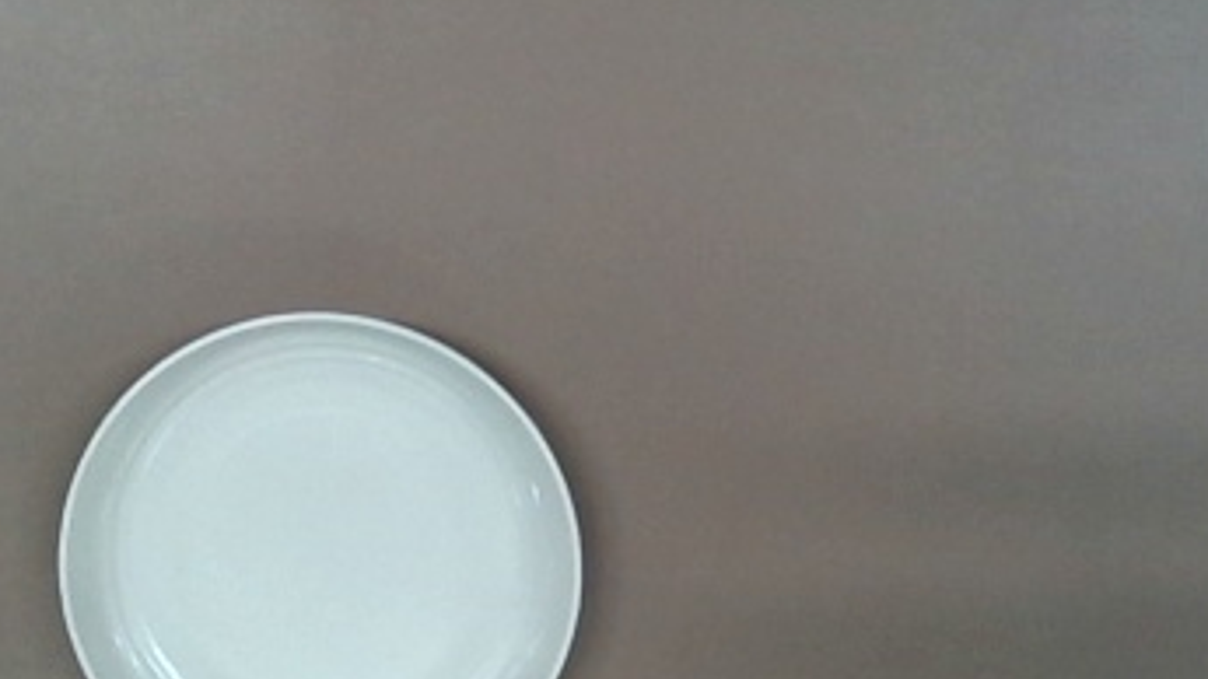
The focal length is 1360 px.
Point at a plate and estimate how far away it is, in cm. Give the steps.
Position in the image: (316, 558)
Edges: (61, 565), (579, 565)
Size in pixels = 579 - 61 = 518 px
Actual size ≈ 19.7 cm
Distance from the camera = focal length × actual size / size in pixels = 1360 × 19.7 / 518 = 51.7 cm
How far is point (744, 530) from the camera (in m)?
0.531
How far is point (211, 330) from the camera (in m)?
0.529
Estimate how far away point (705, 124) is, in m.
0.514
